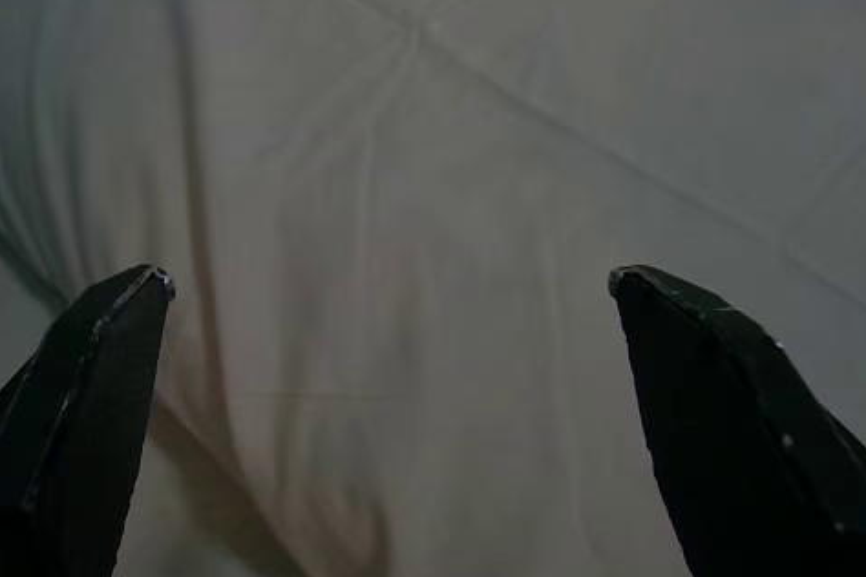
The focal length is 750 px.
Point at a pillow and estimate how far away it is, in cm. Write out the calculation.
Location: (302, 75)
Edge pixels: (213, 450), (653, 46)
Span in the image = √((653 − 213)² + (450 − 46)²) = 597 px
Actual span ≈ 23.9 cm
Depth = focal length × actual span ÷ span in the image = 750 × 23.9 ÷ 597 = 30.0 cm
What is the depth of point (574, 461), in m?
0.223
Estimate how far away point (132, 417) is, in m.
0.094
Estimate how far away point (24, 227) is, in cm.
36.8
